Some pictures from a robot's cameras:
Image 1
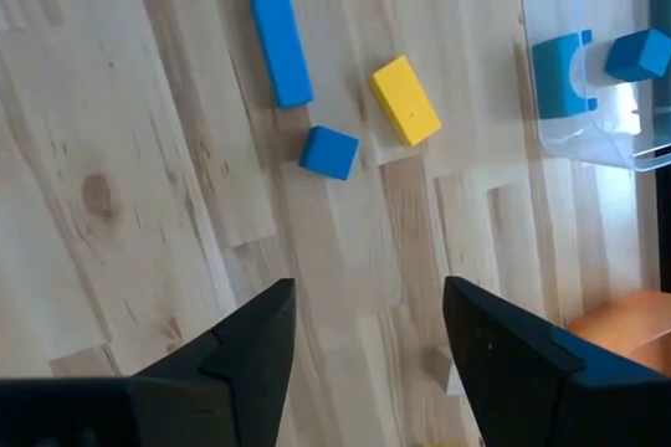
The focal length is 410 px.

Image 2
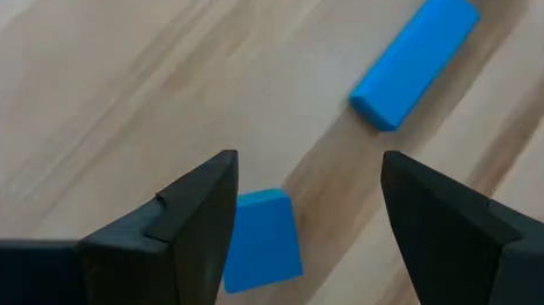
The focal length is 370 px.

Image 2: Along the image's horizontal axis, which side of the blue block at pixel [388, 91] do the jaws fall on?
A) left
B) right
A
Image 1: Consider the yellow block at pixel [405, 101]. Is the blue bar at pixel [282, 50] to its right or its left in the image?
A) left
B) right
A
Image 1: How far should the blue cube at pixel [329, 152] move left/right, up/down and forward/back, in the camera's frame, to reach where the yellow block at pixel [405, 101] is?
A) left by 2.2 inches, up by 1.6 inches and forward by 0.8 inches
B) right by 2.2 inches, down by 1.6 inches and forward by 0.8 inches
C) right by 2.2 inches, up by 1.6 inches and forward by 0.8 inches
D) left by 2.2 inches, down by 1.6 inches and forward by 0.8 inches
C
